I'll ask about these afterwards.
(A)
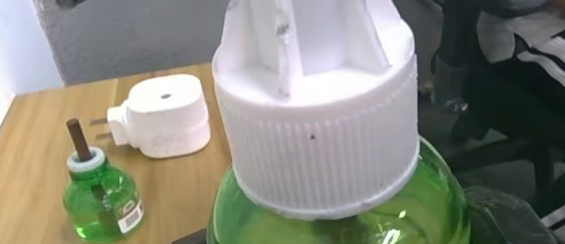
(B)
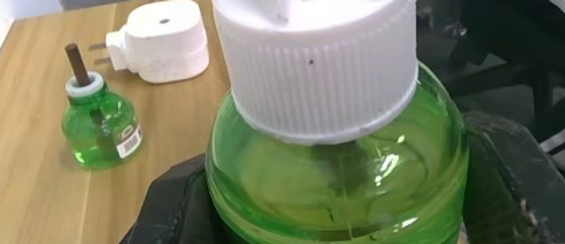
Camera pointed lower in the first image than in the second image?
No.
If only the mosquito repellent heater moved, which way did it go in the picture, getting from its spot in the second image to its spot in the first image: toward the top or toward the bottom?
Toward the bottom.
